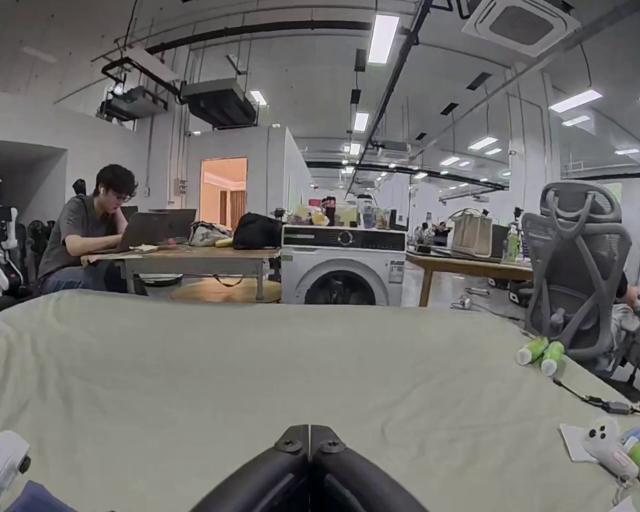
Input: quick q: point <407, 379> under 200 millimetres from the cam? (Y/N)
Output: N
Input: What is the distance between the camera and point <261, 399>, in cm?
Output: Somewhere near 40.7 centimetres.
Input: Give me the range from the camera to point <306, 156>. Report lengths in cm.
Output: Its depth is about 805.3 centimetres.
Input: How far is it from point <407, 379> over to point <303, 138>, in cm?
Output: I get 822.5 centimetres.
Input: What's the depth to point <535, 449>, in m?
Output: Looks like 0.266 metres.
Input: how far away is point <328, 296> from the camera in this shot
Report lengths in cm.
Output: 137.6 centimetres.
